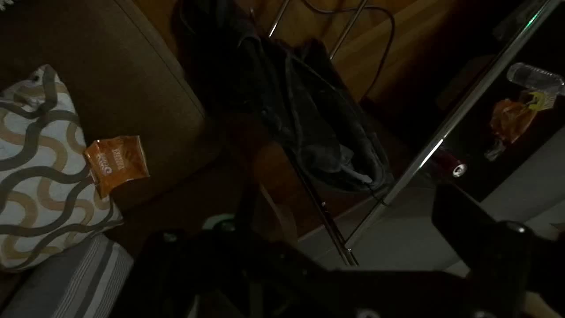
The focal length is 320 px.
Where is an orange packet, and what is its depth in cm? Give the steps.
Location: (114, 155)
Endpoints: (109, 139), (123, 182)
Size in pixels = √((123 − 109)² + (182 − 139)²) = 45 px
Actual size ≈ 11.8 cm
Depth = focal length × actual size ÷ size in pixels = 320 × 11.8 ÷ 45 = 83.9 cm
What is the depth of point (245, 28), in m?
0.97
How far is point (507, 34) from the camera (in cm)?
117.0
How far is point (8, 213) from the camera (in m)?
0.63
